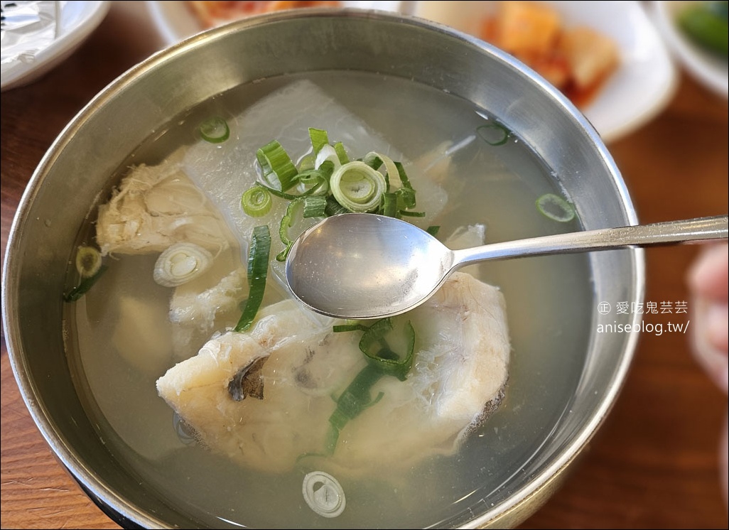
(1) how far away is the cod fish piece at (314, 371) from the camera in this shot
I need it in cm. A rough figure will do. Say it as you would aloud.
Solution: twenty-seven centimetres
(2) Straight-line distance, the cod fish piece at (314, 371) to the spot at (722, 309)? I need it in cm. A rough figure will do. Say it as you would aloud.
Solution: sixteen centimetres
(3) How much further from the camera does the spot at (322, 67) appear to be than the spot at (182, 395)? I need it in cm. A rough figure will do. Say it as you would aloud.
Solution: seven centimetres
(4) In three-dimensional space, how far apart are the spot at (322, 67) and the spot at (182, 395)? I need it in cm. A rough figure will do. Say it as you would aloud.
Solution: fourteen centimetres
